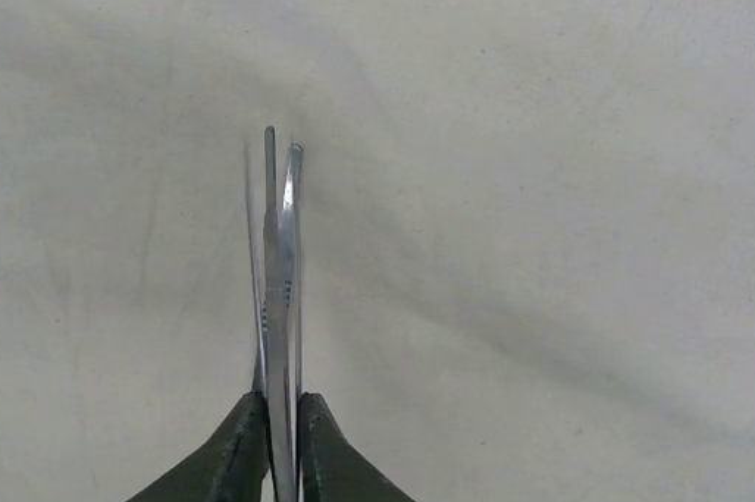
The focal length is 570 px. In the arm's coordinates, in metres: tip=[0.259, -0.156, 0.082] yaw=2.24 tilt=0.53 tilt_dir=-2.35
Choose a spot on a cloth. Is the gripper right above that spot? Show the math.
Cloth: pixel (536, 134)
Where the gripper would land: (305, 318)
Error right in the picture ≈ 0.076 m
Error up in the picture ≈ 0.066 m
Picture right, in the arm's axes = (cos(yaw), sin(yaw)) = (cos(2.24), sin(2.24)) = (-0.620, 0.784)
Picture up, in the arm's axes = (-sin(yaw), cos(yaw)) = (-0.784, -0.620)
Move = error right × picture right + error up × picture up = 0.076 × (-0.620, 0.784) + 0.066 × (-0.784, -0.620) = (-0.099, 0.019) m
Target = tip + move = (0.259, -0.156) + (-0.099, 0.019) = (0.160, -0.137) m
Distance to move = √((-0.099)² + 0.019²) = 0.101 m
Lined up (within 0.02 m)? 0.101 ≥ 0.02, so no
